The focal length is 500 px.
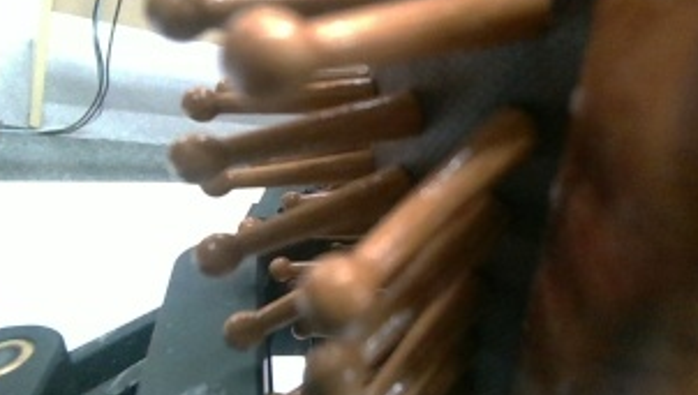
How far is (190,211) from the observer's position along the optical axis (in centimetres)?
34.3

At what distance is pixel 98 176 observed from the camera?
4.244 feet

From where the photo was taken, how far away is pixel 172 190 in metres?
0.355

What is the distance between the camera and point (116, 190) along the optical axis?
0.334 m

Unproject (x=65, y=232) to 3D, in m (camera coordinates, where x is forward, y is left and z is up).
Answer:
(0.289, 0.157, -0.019)

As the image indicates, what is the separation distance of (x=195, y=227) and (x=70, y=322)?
0.102 meters

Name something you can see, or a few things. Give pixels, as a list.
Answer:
- hairbrush (678, 179)

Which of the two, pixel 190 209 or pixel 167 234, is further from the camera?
pixel 190 209

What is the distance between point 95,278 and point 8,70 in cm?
159.2

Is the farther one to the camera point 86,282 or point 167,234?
point 167,234

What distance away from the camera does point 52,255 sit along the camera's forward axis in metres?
0.272

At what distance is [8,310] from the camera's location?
9.21 inches

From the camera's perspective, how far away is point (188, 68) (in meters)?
1.462

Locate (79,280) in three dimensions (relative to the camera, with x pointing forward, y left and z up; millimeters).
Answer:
(262, 134, -41)

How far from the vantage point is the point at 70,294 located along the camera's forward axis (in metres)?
0.253

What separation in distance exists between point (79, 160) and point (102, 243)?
1.166 m
